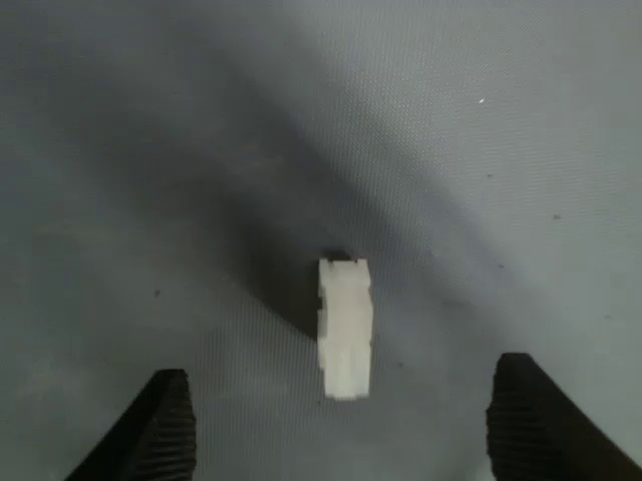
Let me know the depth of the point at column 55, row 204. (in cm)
14.8 centimeters

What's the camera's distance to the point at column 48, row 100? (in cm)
14.0 centimeters

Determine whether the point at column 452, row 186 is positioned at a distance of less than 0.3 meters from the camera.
yes

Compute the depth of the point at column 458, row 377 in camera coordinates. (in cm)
17.3 centimeters

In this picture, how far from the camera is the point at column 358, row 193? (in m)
0.152 meters

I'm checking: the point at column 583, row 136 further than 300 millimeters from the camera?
no

